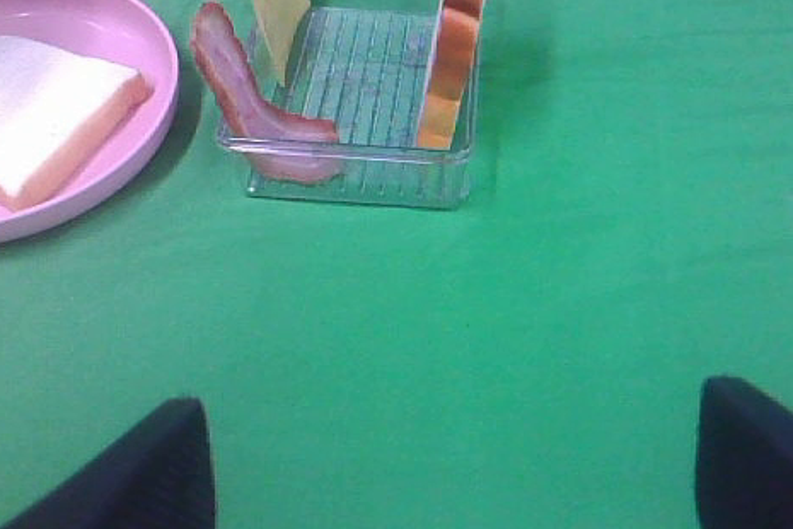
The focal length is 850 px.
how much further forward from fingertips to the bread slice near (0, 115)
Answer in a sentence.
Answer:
Only counting the approach direction, the bread slice near (0, 115) is forward of the fingertip plane by 362 mm.
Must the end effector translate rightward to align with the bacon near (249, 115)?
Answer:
No.
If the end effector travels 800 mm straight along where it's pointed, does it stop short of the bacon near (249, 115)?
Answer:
No.
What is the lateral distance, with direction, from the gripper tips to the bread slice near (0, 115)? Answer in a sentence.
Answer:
The left/right displacement of the bread slice near (0, 115) relative to the tool tip is 232 mm to the left.
